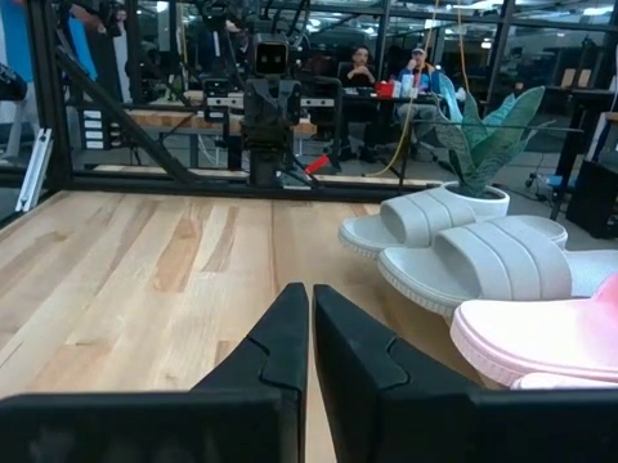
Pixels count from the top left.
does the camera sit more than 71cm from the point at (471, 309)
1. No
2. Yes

1

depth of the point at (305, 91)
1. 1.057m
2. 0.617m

2

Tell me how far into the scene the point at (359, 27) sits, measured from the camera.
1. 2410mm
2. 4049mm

2

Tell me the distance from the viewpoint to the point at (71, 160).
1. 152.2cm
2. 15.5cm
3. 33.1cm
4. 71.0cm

4

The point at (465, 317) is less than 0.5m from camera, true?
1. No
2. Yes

2

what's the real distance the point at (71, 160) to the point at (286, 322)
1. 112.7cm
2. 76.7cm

2

